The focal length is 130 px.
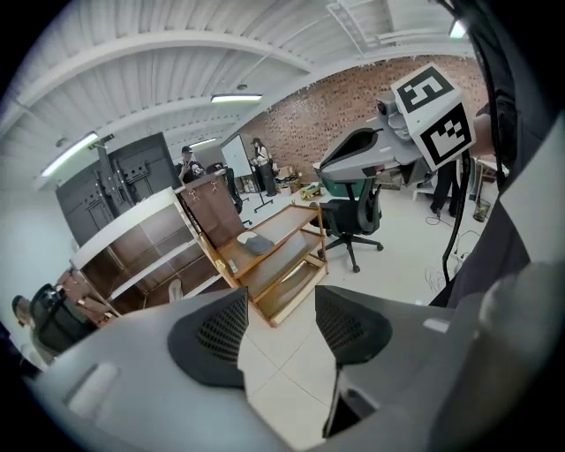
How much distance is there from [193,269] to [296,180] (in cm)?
316.8

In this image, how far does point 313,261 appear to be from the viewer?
3.776ft

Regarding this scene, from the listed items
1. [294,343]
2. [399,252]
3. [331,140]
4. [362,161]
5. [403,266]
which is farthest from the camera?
[331,140]

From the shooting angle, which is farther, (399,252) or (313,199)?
(313,199)

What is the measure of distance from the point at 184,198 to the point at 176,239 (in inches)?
20.34

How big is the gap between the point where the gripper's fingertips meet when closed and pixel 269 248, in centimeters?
50.7

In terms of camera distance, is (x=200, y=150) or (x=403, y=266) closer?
(x=403, y=266)

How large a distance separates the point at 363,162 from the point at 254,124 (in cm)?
465.5

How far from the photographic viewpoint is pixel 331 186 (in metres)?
2.509

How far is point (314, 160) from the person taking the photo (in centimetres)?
298.8

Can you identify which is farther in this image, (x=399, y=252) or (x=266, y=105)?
(x=266, y=105)

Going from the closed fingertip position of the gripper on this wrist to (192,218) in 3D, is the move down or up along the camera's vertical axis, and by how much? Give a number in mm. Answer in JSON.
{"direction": "up", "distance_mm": 89}

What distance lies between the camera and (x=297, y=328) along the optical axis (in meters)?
0.789

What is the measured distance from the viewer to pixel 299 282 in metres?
1.077

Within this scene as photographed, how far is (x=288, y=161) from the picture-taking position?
3.518 m

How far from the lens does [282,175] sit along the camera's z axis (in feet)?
11.228

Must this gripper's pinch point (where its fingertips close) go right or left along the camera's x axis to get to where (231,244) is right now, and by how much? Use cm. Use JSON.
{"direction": "left", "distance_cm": 30.4}

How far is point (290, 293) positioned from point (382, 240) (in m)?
1.113

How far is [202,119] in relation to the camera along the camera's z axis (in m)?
2.912

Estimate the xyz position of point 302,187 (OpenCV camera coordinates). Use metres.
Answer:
(0.547, -1.051, 3.624)

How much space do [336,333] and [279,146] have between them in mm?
4055

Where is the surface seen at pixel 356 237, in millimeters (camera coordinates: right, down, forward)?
(720, 126, 1209)

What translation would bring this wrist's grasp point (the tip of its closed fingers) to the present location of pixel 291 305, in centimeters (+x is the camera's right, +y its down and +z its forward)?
(5.5, 50.9, 74.2)

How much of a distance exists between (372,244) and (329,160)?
1.412m

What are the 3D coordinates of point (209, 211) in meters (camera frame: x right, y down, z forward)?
(-0.409, -0.077, 0.689)

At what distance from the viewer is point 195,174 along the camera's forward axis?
1.854 m

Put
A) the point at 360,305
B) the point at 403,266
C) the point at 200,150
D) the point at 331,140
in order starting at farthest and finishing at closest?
1. the point at 200,150
2. the point at 331,140
3. the point at 403,266
4. the point at 360,305
